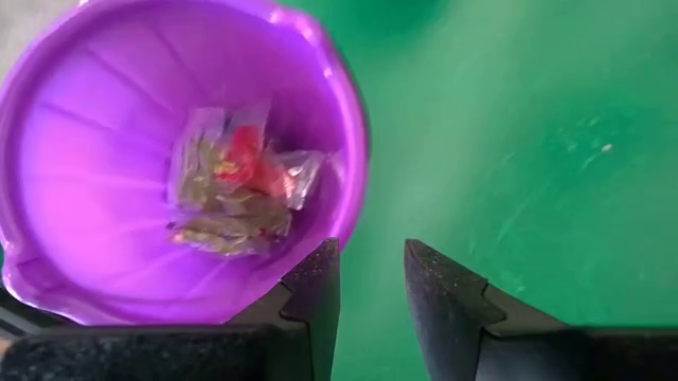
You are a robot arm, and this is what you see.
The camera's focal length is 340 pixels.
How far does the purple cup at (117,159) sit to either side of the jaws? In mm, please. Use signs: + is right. -150
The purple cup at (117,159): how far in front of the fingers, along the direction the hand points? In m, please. 0.11
